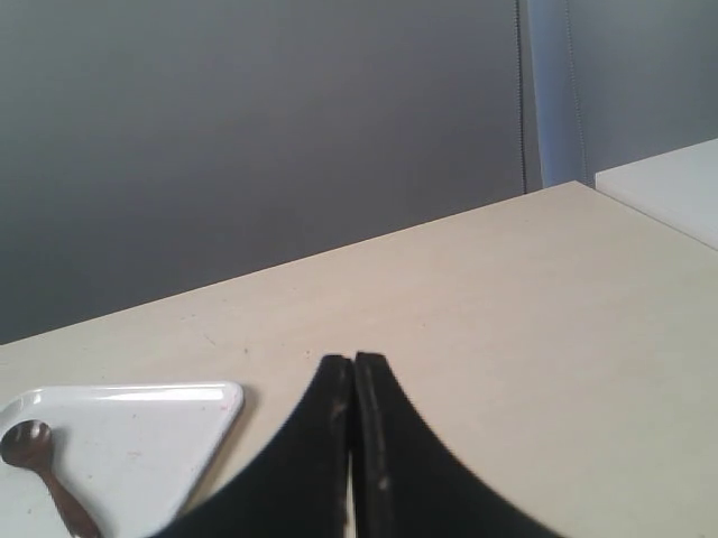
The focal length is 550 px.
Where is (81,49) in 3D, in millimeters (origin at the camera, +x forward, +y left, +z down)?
(763, 377, -269)

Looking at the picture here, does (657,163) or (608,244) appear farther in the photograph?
(657,163)

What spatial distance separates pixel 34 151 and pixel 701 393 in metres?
0.853

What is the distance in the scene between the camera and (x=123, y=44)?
767 millimetres

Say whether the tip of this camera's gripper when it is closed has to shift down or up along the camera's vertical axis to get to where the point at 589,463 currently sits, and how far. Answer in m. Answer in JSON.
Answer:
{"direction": "down", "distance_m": 0.098}

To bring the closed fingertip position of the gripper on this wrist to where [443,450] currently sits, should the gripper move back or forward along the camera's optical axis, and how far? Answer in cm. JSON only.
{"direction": "back", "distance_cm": 4.0}

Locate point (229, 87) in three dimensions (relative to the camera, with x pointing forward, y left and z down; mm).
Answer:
(809, 187, -231)

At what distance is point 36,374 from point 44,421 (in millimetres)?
104

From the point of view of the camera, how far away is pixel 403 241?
0.659 m

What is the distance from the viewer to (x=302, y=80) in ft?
2.699

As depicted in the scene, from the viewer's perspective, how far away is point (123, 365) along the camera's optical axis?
56.4 cm

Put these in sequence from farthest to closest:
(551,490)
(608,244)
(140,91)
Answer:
(140,91)
(608,244)
(551,490)

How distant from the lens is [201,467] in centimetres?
39.5

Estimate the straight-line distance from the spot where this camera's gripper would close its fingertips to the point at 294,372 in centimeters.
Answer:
37.2

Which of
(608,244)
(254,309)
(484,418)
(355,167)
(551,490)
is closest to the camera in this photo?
(551,490)

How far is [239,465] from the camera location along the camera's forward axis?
1.308 feet

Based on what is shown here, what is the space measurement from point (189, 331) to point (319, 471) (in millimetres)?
553

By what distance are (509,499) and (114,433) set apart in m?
0.325

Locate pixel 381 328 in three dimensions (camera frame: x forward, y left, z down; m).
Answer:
(0.507, -0.022, 0.076)

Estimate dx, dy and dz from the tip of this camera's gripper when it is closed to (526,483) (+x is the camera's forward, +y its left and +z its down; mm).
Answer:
(210, -101, 109)

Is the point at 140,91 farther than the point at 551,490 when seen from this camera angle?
Yes

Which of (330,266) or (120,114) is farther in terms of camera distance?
(120,114)

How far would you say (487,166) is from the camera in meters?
0.932

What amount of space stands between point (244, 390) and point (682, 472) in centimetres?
31.9

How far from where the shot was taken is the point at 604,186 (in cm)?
67.0

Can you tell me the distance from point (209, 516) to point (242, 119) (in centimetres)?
81.5

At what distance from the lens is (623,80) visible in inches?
35.51
